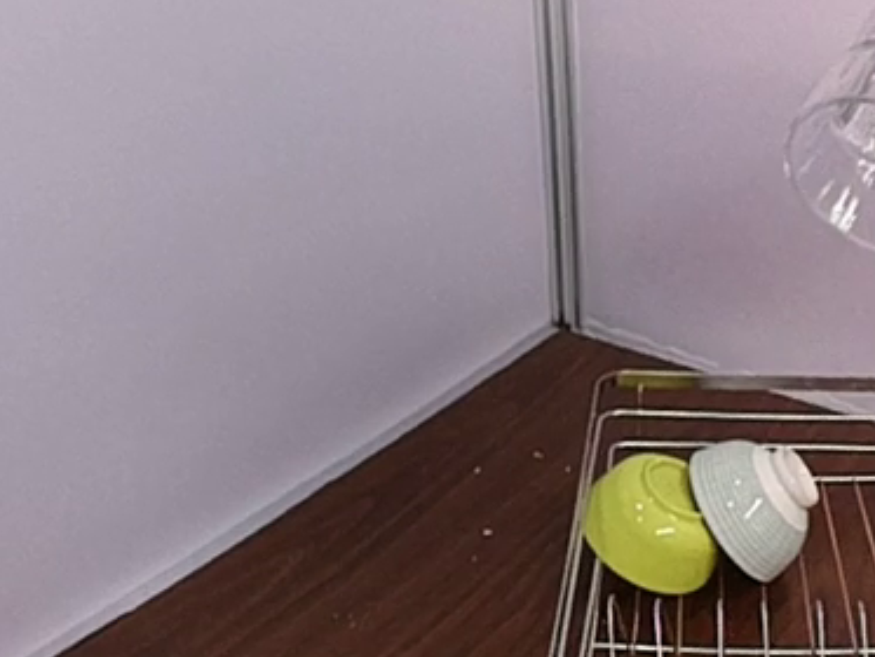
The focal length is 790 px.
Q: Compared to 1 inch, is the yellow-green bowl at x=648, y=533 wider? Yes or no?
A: Yes
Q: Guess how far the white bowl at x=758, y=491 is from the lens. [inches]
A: It's about 20.1 inches away.
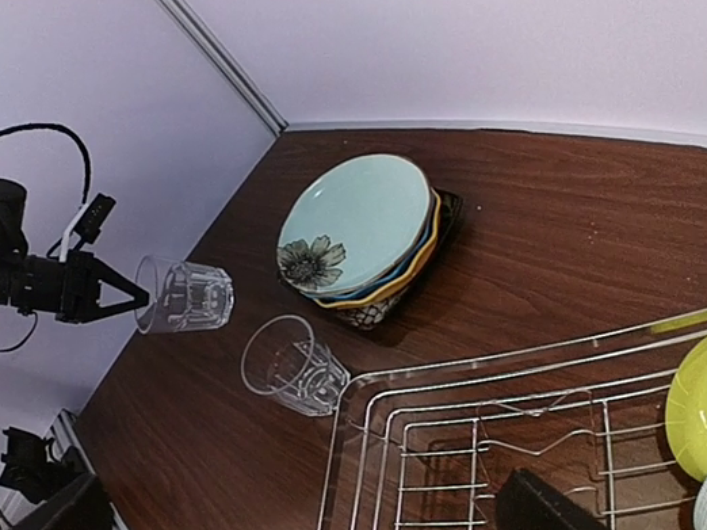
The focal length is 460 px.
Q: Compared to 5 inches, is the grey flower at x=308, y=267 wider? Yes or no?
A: No
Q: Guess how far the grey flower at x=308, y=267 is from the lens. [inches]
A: It's about 20.6 inches away.
